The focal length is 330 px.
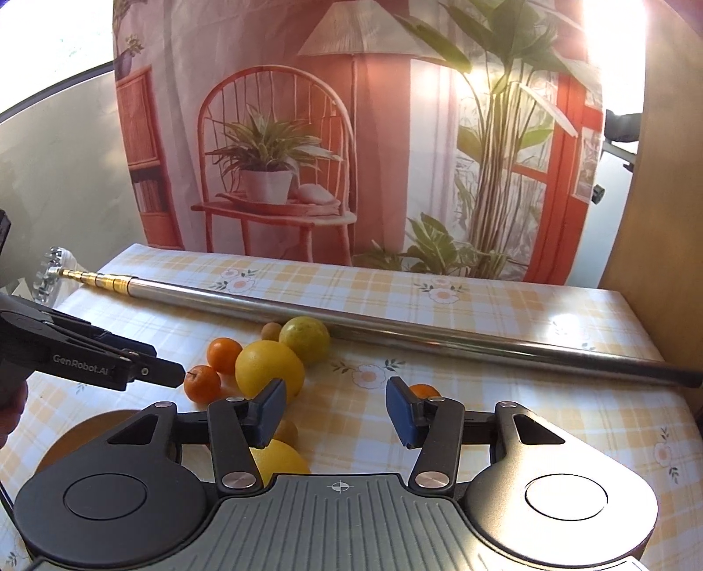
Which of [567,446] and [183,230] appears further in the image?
[183,230]

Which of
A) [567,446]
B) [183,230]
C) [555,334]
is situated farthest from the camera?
[183,230]

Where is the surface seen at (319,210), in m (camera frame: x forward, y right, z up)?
(0.725, -0.041, 0.223)

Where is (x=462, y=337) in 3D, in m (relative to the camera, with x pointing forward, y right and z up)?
(0.298, 0.120, -0.028)

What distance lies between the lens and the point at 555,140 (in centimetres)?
45.2

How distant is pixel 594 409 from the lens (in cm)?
23.7

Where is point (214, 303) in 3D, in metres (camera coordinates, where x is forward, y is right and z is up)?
(0.363, -0.143, 0.005)

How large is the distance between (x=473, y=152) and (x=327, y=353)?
480mm

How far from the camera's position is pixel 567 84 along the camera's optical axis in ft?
1.24

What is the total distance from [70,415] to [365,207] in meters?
0.65

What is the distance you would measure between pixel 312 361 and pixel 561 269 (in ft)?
1.93

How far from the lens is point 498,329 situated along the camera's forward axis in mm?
344

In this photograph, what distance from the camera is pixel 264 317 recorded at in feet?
1.14

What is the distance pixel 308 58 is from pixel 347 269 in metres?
0.45

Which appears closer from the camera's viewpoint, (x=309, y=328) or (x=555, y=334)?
(x=309, y=328)

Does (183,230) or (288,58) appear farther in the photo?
(183,230)

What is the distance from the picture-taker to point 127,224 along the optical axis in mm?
1087

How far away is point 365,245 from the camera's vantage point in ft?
2.45

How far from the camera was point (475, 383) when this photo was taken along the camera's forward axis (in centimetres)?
28.3

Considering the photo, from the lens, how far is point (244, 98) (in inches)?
23.69

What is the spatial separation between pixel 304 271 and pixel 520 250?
1.478ft

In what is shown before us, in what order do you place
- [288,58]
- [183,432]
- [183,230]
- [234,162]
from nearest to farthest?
[183,432] → [288,58] → [234,162] → [183,230]

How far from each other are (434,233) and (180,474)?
2.247 ft
